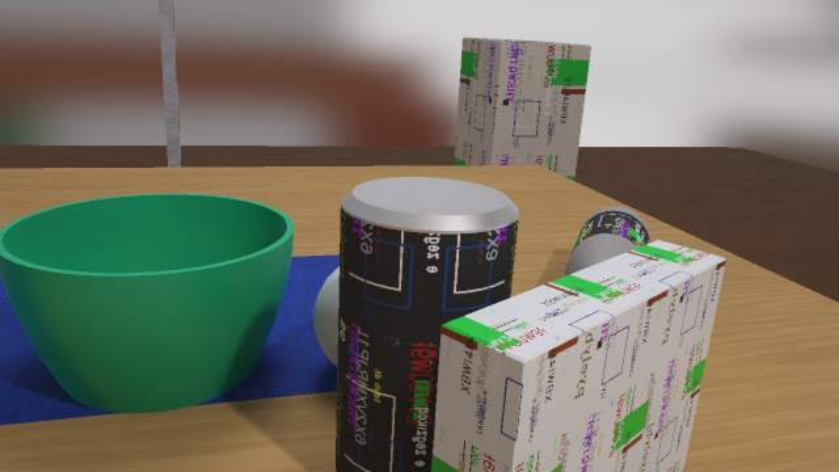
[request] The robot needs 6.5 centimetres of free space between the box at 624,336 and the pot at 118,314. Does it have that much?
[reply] Yes
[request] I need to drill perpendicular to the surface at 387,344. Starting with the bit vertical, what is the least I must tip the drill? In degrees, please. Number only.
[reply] 90
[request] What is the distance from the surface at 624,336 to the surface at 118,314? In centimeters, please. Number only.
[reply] 20.2
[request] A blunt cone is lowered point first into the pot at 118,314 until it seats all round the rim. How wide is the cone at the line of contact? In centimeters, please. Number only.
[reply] 13.2
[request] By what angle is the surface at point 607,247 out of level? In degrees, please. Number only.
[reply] 26
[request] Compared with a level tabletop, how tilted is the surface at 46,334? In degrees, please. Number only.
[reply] 76
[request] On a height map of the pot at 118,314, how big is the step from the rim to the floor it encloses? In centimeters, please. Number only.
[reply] 7.4
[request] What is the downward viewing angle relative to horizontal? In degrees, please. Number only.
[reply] 17
